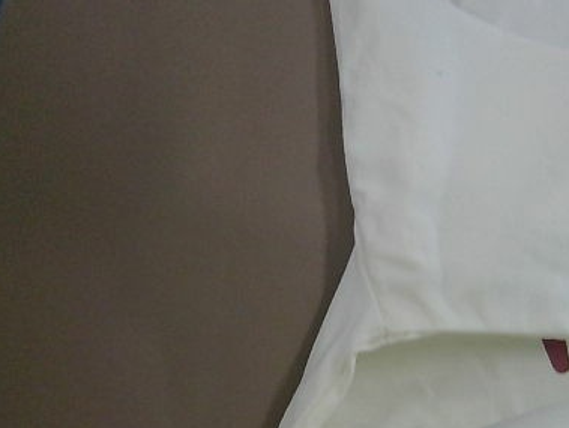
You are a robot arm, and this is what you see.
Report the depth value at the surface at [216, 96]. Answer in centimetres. Approximately 34.2 cm.
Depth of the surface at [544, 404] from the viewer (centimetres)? I'd estimate 32.9 cm.
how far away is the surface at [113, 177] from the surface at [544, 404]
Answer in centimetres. About 23.3 cm.
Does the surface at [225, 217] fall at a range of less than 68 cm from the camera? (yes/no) yes
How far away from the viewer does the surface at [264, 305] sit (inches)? 13.1 in.
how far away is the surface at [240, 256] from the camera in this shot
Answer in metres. About 0.334 m.
